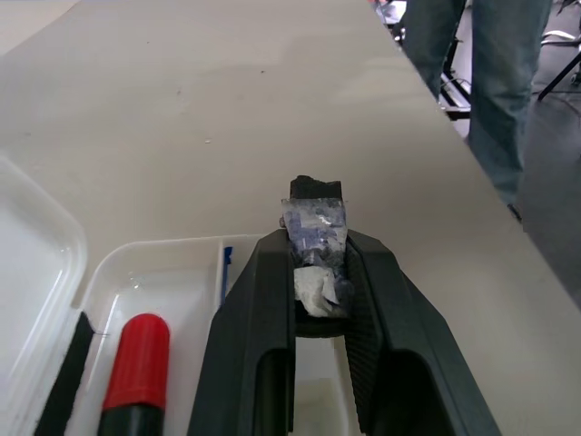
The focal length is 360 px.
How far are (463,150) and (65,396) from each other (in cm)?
21.2

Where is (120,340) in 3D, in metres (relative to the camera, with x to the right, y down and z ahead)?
(-0.053, 0.038, 0.111)

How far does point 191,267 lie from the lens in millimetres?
139

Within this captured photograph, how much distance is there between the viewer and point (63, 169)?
0.19 metres

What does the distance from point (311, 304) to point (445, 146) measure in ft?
0.54

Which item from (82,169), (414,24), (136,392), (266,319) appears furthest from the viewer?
(414,24)

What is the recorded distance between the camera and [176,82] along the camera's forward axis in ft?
0.88

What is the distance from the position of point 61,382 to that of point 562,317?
0.550ft

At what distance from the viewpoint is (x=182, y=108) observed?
0.779ft

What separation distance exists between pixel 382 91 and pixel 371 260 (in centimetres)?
21.3

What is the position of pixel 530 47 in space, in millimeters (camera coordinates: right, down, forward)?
(524, -375, 769)

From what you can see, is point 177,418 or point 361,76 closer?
point 177,418

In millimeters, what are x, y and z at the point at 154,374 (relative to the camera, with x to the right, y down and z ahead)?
(-40, 46, 106)

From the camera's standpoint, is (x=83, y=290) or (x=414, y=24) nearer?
(x=83, y=290)

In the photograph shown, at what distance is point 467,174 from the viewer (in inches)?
7.27

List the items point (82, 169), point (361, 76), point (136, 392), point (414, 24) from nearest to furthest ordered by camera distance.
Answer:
1. point (136, 392)
2. point (82, 169)
3. point (361, 76)
4. point (414, 24)

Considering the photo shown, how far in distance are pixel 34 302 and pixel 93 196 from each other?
0.202 feet

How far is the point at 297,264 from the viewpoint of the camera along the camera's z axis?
0.273 feet

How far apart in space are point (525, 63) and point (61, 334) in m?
0.98

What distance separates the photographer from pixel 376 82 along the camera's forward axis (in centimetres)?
26.7

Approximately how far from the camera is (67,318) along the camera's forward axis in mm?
122

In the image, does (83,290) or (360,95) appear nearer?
(83,290)

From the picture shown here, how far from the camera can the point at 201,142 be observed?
0.681ft
